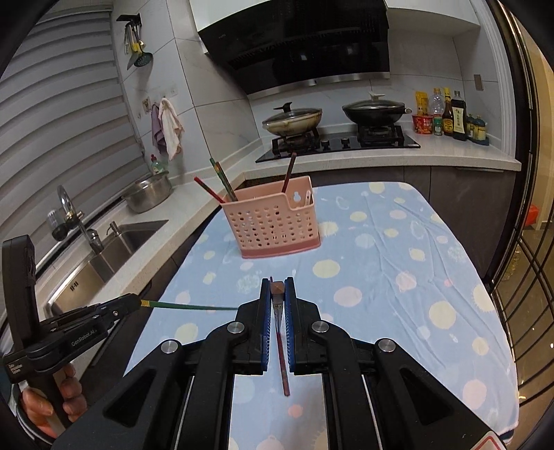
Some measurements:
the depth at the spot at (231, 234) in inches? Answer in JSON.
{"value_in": 23.4}
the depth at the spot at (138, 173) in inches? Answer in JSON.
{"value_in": 39.2}
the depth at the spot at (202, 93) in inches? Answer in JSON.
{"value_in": 32.2}
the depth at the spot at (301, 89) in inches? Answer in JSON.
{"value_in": 43.5}
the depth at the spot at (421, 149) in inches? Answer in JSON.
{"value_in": 26.8}
